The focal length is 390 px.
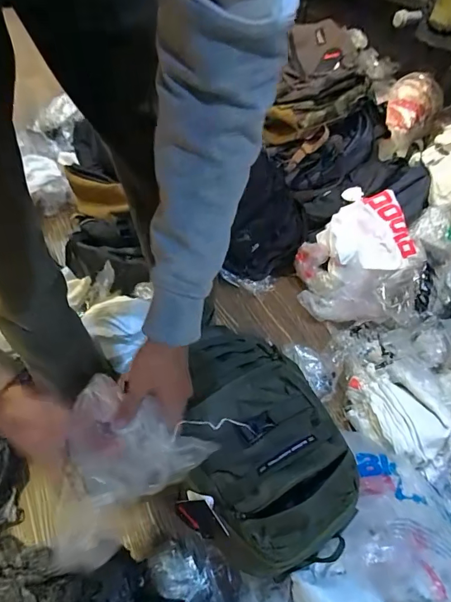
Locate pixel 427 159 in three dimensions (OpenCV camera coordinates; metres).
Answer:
(0.612, -0.408, 1.233)

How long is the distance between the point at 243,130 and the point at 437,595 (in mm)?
649

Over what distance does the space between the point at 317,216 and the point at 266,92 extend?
2.947 ft

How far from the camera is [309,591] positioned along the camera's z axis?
487 millimetres

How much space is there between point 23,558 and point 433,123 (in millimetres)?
1790

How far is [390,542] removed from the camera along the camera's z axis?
0.537 m

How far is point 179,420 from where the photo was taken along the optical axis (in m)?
0.449

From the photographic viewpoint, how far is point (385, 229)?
1.034 m

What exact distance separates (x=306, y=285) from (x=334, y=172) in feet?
1.222

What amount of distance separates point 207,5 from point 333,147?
1.040m

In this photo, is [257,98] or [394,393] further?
[394,393]

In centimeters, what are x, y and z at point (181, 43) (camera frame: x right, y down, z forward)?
(-3.2, -19.2, 34.3)

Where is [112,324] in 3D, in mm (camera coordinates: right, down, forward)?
(-223, 56, 800)

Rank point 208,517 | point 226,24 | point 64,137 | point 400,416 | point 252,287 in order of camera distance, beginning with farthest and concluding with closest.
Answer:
point 64,137
point 252,287
point 400,416
point 208,517
point 226,24

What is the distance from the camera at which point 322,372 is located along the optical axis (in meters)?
0.842

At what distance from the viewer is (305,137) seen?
48.41 inches

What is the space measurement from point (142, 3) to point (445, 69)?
1611 mm

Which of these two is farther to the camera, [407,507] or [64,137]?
[64,137]

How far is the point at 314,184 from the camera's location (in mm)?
1246

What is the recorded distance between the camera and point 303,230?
114.9 cm

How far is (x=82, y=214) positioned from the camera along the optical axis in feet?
4.225

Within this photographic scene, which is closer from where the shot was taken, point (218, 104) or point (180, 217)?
point (218, 104)

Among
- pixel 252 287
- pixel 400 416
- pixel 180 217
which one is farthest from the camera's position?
pixel 252 287
